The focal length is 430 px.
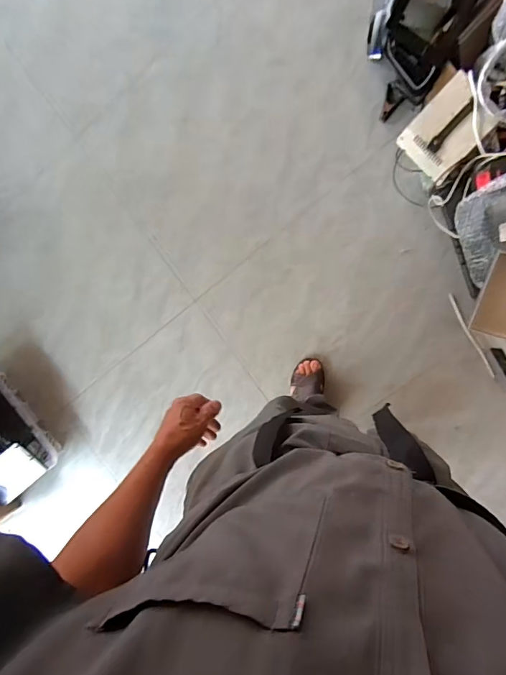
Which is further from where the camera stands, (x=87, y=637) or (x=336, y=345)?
(x=336, y=345)

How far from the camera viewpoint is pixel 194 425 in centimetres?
61.8

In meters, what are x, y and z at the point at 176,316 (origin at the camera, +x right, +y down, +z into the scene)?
(-0.233, -0.052, 1.390)

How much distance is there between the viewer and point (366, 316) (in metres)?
1.30

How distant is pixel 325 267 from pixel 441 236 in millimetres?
324

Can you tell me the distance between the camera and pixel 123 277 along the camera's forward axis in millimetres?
1399

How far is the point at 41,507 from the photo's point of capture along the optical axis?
4.734 feet

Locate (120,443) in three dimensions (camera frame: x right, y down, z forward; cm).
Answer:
(-42.9, 35.4, 139.0)

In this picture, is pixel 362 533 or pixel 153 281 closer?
pixel 362 533

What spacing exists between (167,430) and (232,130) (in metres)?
1.00

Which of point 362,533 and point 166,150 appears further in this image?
point 166,150

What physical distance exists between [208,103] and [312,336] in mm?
707

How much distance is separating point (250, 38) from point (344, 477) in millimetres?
1336

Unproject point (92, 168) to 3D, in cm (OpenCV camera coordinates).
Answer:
(-46.2, -47.1, 137.9)

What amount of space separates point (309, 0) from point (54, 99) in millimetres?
738

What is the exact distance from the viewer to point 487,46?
109.1cm

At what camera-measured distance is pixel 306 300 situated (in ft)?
4.32

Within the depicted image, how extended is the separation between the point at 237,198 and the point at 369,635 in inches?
49.71

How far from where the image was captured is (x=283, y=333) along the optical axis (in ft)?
4.36

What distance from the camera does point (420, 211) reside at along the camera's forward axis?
124.2cm

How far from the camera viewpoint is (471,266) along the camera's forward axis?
1066mm

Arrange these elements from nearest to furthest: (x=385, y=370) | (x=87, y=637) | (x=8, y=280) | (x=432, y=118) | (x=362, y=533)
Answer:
1. (x=87, y=637)
2. (x=362, y=533)
3. (x=432, y=118)
4. (x=385, y=370)
5. (x=8, y=280)

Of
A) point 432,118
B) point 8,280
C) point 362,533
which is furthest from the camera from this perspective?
point 8,280
